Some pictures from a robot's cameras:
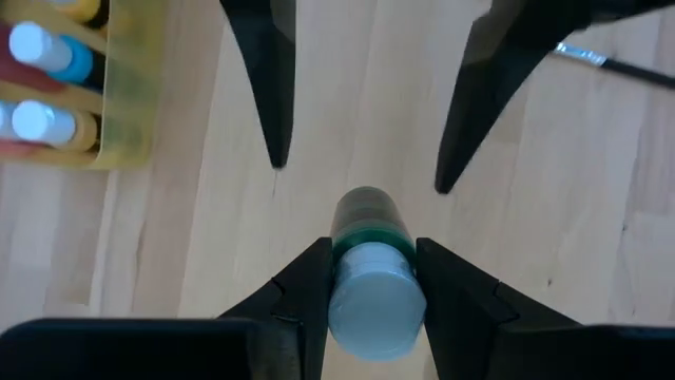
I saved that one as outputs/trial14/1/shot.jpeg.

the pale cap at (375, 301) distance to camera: 88 millimeters
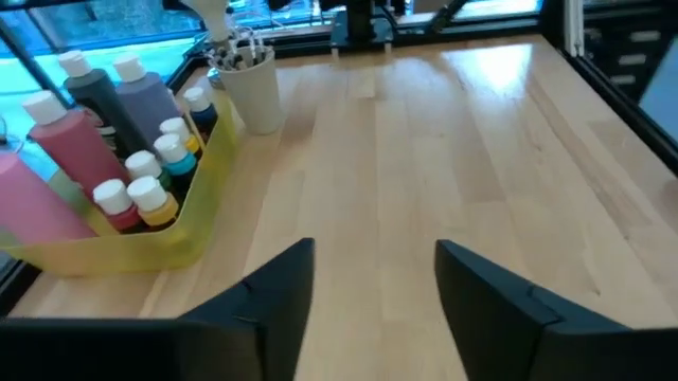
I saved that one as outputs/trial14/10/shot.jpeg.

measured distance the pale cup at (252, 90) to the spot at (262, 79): 20 millimeters
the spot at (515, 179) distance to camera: 399 millimeters
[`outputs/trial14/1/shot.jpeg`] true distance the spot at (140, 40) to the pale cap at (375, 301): 323 millimeters
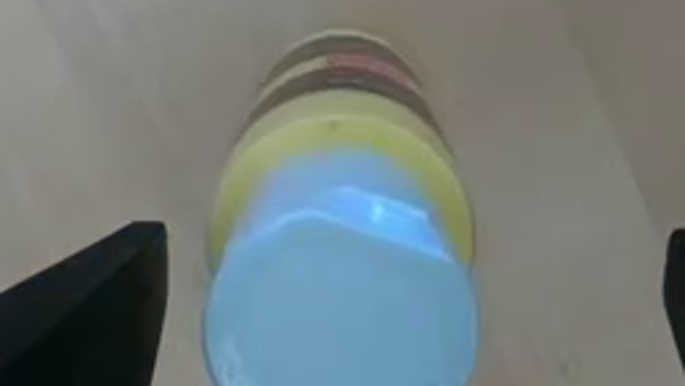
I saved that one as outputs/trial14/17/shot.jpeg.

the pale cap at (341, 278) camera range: 82 millimeters
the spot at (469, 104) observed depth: 178 millimeters
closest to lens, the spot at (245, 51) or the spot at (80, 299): The spot at (80, 299)
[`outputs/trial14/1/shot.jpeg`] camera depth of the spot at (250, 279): 318 millimeters
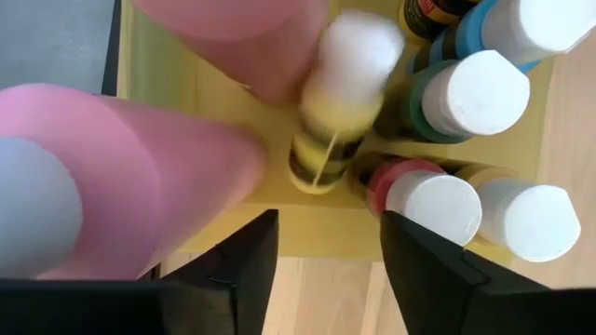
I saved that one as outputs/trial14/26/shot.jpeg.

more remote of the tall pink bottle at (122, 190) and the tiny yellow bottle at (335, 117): The tiny yellow bottle
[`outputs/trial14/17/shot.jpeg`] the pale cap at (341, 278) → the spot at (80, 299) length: 25 millimeters
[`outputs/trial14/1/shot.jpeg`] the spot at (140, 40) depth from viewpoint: 297 millimeters
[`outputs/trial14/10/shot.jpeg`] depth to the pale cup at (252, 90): 470 millimeters
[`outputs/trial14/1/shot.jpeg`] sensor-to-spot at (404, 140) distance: 303 millimeters
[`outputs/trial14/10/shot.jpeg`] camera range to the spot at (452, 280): 87 millimeters
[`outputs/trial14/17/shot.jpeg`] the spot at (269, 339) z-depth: 84 millimeters
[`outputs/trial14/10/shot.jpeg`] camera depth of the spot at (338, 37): 703 millimeters
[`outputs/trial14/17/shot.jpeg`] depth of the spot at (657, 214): 186 millimeters
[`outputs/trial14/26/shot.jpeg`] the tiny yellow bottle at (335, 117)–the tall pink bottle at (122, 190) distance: 90 millimeters
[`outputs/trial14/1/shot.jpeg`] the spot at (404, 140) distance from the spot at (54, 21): 292 millimeters
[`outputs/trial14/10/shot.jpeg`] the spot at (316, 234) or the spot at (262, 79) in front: The spot at (316, 234)
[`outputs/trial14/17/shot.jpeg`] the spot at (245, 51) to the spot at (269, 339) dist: 101 millimeters
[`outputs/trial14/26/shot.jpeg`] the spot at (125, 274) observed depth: 63 millimeters
